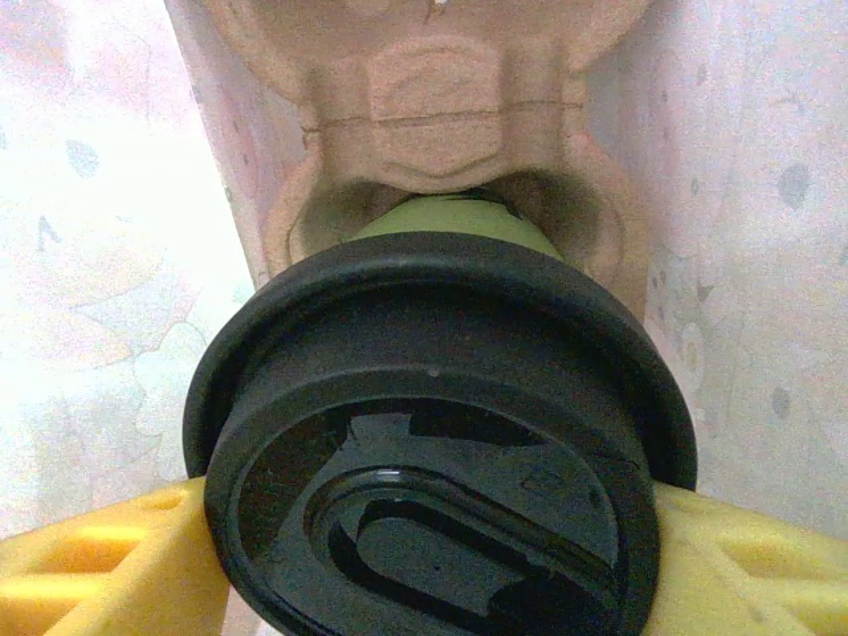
Is the robot's tool lined up with the cup carrier at (424,93), allowing 1 inch of error? no
distance from fingertips to the black lid at (437,478) (inches)? A rough figure will do. Tell me briefly. The gap is 1 inch.
how far do the fingers have to go forward to get to the cup carrier at (424,93)
Use inches. A rough figure will do. Tell me briefly. About 3 inches along the axis.
